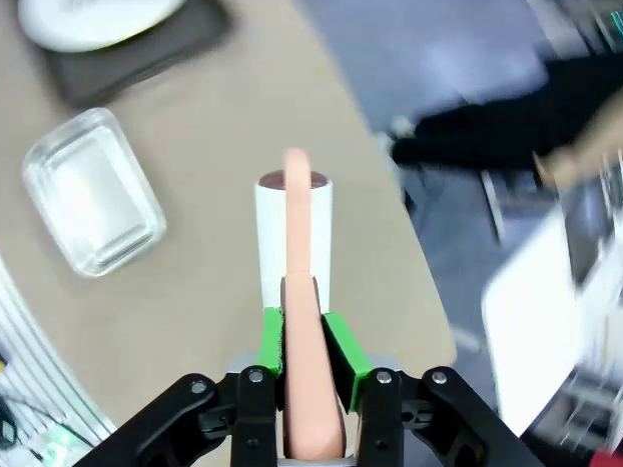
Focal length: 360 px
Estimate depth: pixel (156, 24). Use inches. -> 16.9 in
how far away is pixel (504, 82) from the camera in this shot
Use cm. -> 196.1 cm
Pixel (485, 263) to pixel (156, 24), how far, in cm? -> 193.8 cm
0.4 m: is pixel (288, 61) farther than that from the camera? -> Yes
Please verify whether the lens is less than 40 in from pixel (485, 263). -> No
